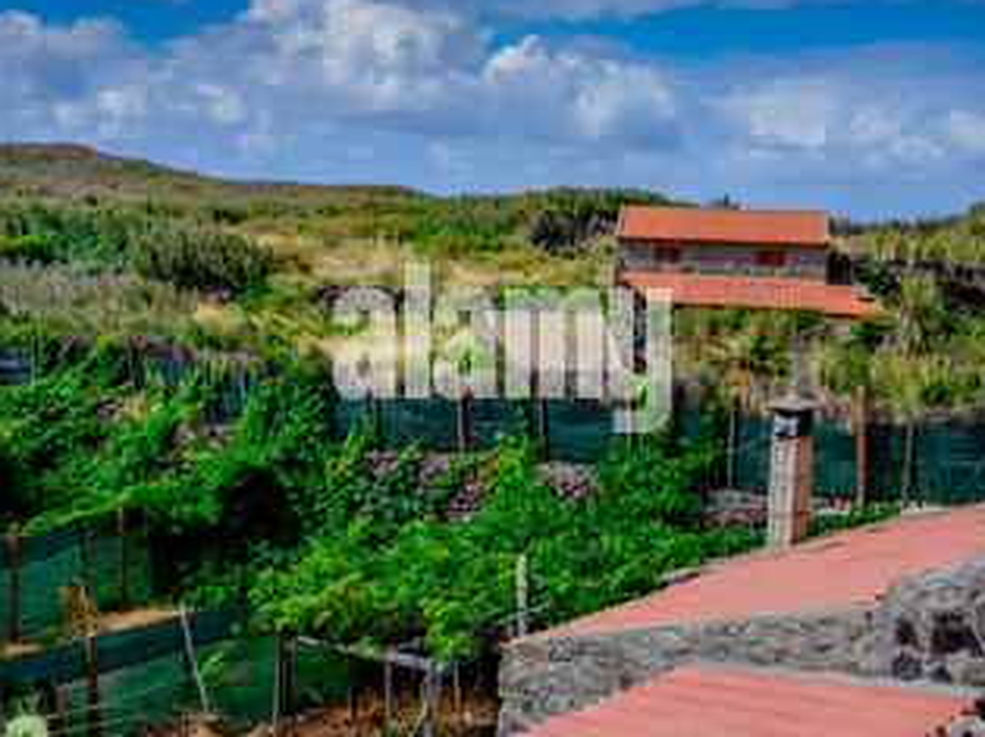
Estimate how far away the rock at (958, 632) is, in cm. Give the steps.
Edge pixels: (929, 646), (981, 646)
Actual size ≈ 26.6 cm
Apparent size = 981 - 929 = 52 px
Focal length ≈ 990 px
Distance from the camera = focal length × actual size / apparent size = 990 × 26.6 / 52 = 506.4 cm
